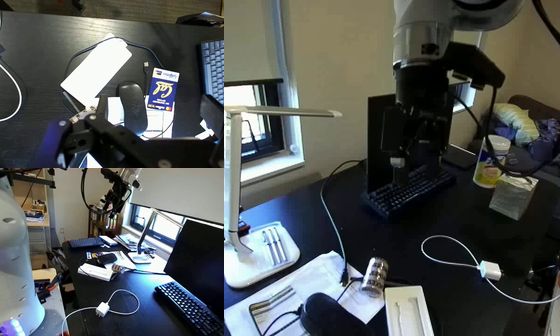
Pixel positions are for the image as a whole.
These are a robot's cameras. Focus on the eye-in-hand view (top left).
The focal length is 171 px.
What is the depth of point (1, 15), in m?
0.437
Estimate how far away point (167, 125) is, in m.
0.565
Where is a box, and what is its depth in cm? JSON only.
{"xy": [96, 70], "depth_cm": 50.0}
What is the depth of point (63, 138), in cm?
9.4
